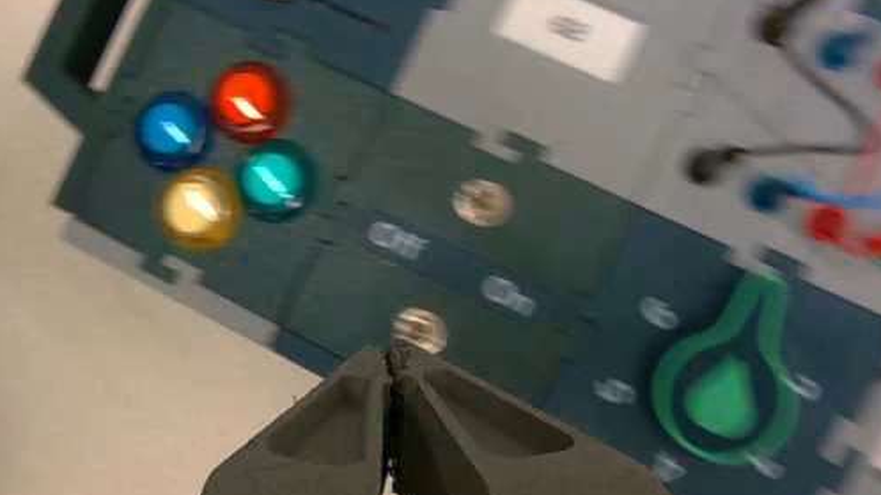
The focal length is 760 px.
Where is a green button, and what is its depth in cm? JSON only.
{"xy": [275, 180], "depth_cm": 28.9}
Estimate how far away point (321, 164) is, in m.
0.296
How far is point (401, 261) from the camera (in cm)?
28.9
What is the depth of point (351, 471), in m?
0.085
